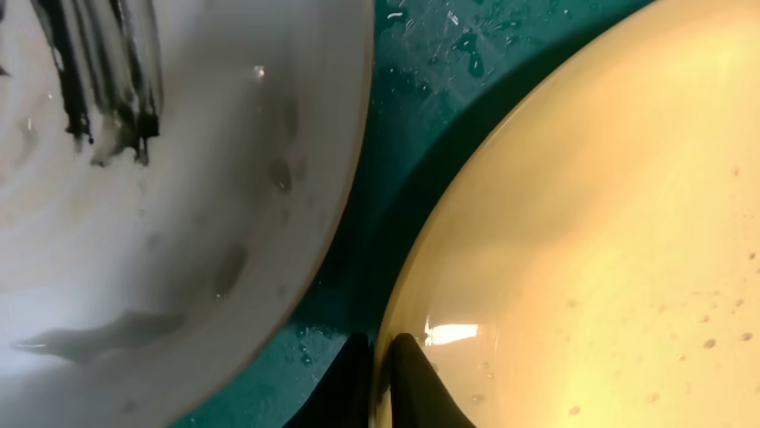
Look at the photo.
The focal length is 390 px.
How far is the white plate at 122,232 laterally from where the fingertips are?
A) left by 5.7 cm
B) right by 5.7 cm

A

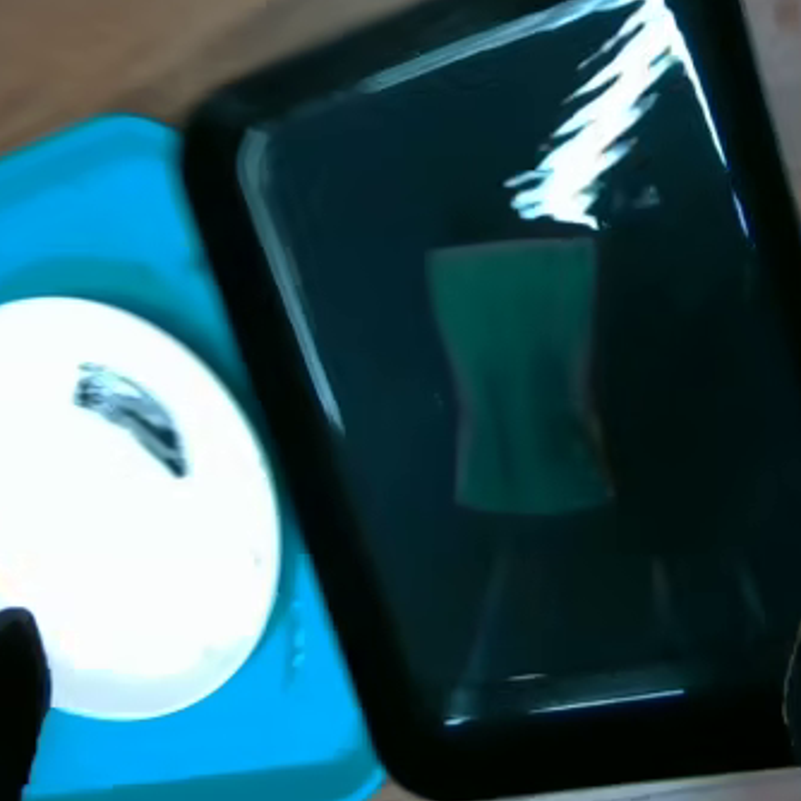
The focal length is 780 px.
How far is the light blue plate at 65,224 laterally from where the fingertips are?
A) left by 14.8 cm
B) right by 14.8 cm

A

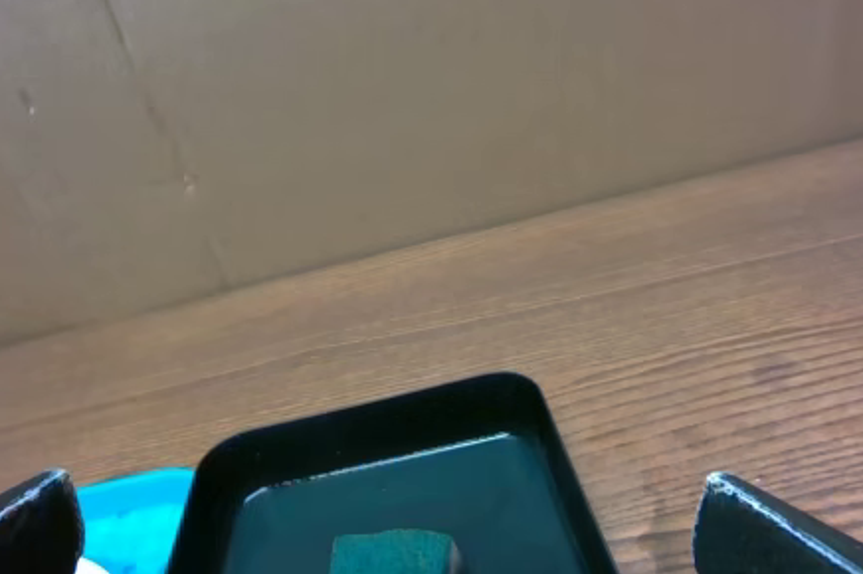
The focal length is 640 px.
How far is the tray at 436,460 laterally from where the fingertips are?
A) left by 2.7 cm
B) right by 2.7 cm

B

